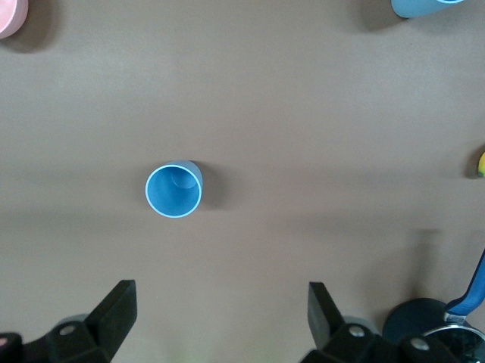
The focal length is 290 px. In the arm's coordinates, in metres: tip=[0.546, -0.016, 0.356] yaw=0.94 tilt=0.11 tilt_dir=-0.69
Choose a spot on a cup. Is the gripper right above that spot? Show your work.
Cup: pixel (174, 185)
Where the gripper would land: (237, 171)
Offset right in the picture ≈ -0.109 m
Offset up in the picture ≈ -0.022 m
Picture right, in the arm's axes = (cos(yaw), sin(yaw)) = (cos(0.94), sin(0.94)) = (0.590, 0.808)
Picture up, in the arm's axes = (-sin(yaw), cos(yaw)) = (-0.808, 0.590)
Move = offset right * picture right + offset up * picture up = -0.109 * (0.590, 0.808) + (-0.022) * (-0.808, 0.590) = (-0.047, -0.101) m
Target = tip + move = (0.546, -0.016) + (-0.047, -0.101) = (0.499, -0.117) m
Length of the move = sqrt((-0.047)^2 + (-0.101)^2) = 0.111 m
Lined up (within 0.02 m)? 0.111 >= 0.02, so no
